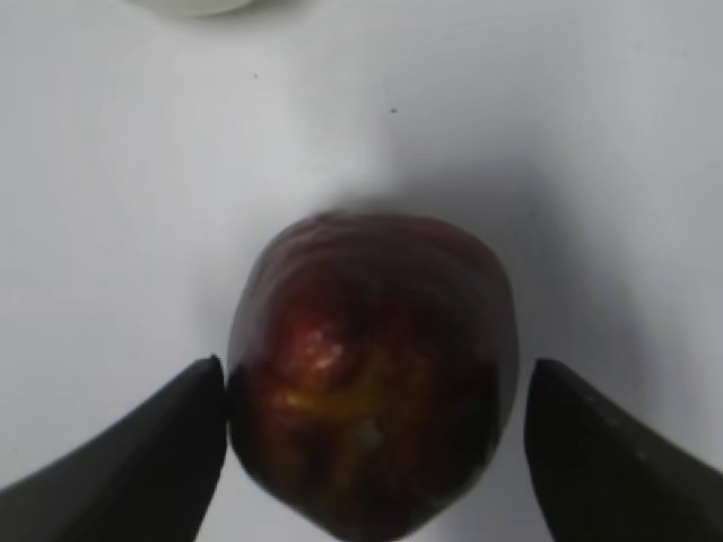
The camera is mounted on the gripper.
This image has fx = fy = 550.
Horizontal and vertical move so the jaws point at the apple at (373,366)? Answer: Left by 0 cm, then up by 2 cm.
